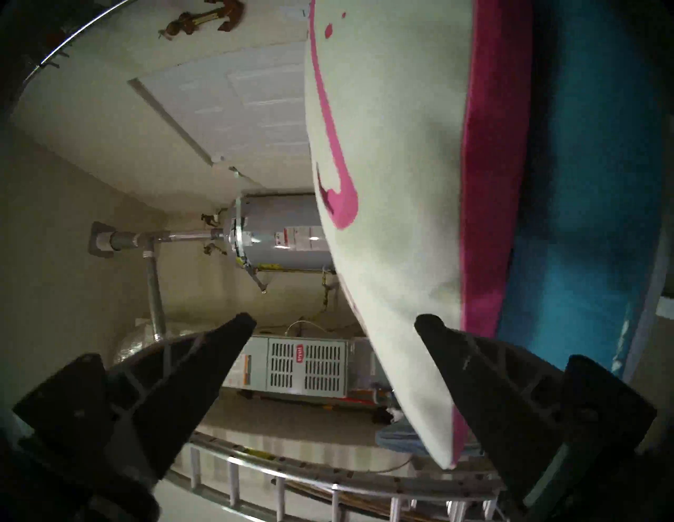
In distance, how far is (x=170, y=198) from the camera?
2.323 m

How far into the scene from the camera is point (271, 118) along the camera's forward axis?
4.476 feet

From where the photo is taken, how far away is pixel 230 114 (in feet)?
4.332

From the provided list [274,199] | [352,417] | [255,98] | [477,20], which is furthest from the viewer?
[274,199]

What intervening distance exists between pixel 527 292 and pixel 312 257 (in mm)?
1846

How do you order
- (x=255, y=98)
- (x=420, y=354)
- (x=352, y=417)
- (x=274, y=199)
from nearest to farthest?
1. (x=420, y=354)
2. (x=255, y=98)
3. (x=352, y=417)
4. (x=274, y=199)

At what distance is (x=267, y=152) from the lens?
5.484 ft

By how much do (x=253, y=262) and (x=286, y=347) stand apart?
0.801 metres

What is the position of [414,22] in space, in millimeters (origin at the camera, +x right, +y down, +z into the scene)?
(36, -109, 99)

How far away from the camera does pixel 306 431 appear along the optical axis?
62.76 inches

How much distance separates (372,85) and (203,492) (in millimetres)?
2135

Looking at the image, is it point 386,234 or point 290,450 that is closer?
point 386,234

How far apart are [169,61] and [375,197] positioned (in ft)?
4.395

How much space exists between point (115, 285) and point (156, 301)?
0.757 metres

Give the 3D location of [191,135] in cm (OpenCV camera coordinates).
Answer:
(-89.5, -77.1, 147.9)

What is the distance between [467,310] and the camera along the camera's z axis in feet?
0.444

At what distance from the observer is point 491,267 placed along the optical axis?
0.454 ft

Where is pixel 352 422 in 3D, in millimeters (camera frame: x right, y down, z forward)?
(121, 1153, 1718)

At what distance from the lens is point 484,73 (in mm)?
102

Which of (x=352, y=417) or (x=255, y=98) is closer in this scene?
(x=255, y=98)

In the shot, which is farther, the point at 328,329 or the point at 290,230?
the point at 328,329

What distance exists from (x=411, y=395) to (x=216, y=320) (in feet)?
8.752

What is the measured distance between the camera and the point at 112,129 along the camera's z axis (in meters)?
1.291
